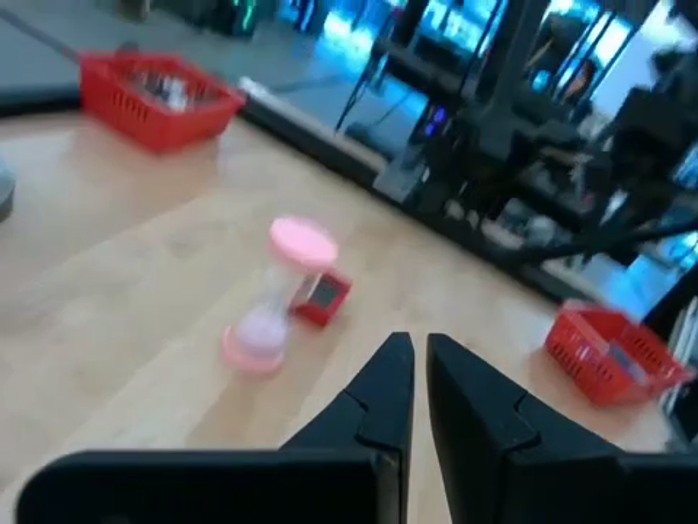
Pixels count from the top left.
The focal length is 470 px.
Question: Please tell me the depth of point (223, 350) as seen from the camera. Measure in m.
Answer: 0.321m

Question: From where this photo was taken, how far away is point (176, 434) (m)?
Answer: 0.258m

Question: Is point (217, 326) out past 0.22m from the camera? Reply YES or NO.
Answer: YES

Question: Of point (157, 139) and point (188, 51), is the latter farther from the camera? Reply YES or NO.
Answer: YES

Question: What's the distance to point (197, 178) from the camera position (m)?
Answer: 0.491m

Question: how about point (131, 280), is it farther than 0.6m from the camera
Reply YES or NO.
Answer: NO

